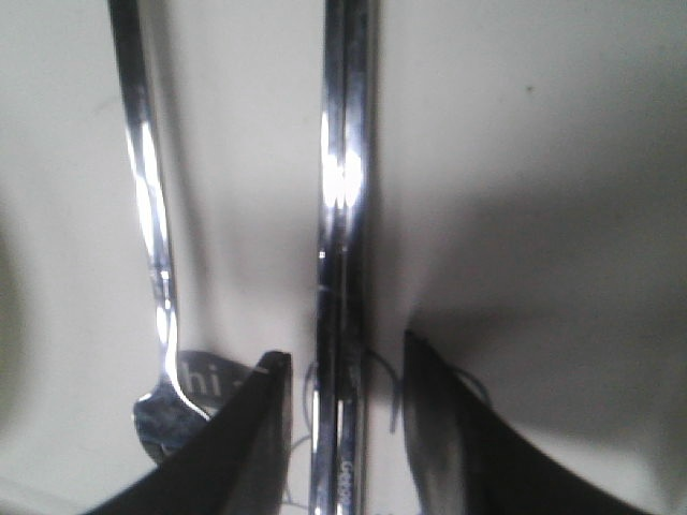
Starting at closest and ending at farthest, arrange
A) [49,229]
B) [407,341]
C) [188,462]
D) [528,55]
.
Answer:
[188,462] < [528,55] < [407,341] < [49,229]

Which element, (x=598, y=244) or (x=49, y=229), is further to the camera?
(x=49, y=229)

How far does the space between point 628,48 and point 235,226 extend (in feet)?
0.29

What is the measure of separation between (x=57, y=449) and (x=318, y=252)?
12.3cm

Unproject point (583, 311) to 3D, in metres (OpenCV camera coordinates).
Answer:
(0.051, 0.014, 0.111)

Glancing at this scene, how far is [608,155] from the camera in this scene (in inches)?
3.92

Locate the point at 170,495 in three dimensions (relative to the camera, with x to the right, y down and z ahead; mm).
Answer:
(-21, 31, 65)

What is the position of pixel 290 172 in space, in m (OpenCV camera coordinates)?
(-0.011, -0.016, 0.119)

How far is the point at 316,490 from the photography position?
0.485 feet

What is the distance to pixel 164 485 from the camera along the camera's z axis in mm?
67

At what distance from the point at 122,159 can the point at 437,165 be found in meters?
0.08

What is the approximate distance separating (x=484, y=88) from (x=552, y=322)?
5.1cm

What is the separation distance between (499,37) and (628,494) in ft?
0.34

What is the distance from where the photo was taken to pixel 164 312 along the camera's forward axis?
0.464ft

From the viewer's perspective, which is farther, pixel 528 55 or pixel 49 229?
pixel 49 229

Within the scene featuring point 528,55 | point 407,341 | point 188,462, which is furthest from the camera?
point 407,341

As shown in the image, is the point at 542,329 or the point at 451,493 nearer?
the point at 451,493

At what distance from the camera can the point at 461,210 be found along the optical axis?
0.11 m

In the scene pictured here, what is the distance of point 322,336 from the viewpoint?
128 millimetres

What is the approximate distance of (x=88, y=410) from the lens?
16.6cm

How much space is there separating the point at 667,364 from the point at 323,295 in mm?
73

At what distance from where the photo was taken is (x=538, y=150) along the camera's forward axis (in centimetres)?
10.3

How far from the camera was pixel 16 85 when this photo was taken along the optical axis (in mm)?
132
